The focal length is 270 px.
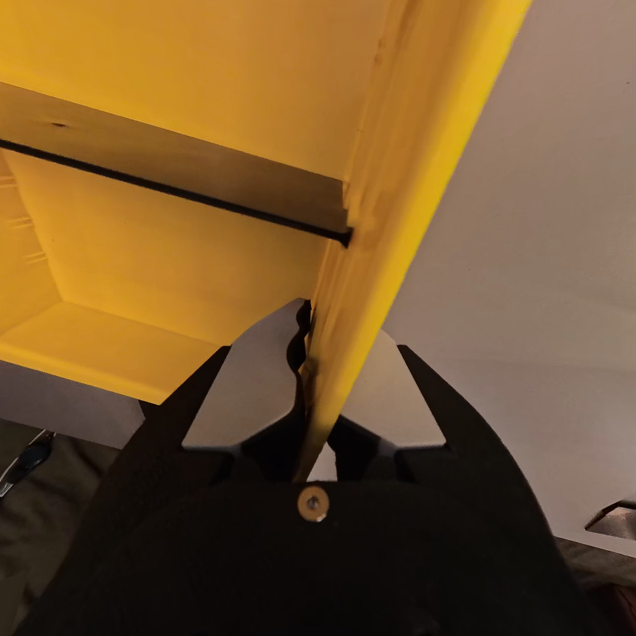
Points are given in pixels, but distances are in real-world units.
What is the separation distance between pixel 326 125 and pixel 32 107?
0.406 ft

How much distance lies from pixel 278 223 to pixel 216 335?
144 mm

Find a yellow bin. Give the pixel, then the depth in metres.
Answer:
[396,192], 0.051 metres

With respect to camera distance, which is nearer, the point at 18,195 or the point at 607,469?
the point at 18,195

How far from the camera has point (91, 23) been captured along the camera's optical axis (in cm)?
11.2

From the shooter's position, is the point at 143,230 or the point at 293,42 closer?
the point at 293,42

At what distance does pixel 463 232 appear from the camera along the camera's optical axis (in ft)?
0.435

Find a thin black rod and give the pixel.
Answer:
(179,192)

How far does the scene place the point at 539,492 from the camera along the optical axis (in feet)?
0.804

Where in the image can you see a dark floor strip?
[612,557]

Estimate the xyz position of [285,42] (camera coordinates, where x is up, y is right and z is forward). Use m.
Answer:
(0.109, -0.013, 0.105)

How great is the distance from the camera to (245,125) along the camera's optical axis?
0.406 ft

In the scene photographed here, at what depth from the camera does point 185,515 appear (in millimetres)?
49

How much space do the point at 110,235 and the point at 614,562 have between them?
9.876 feet

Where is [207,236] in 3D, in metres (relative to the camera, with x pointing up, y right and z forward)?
(0.048, -0.065, 0.158)

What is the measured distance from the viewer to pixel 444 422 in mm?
70

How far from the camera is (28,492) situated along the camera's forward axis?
35.0 cm

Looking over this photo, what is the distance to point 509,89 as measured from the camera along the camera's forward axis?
101mm

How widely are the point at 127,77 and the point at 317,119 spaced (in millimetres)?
88
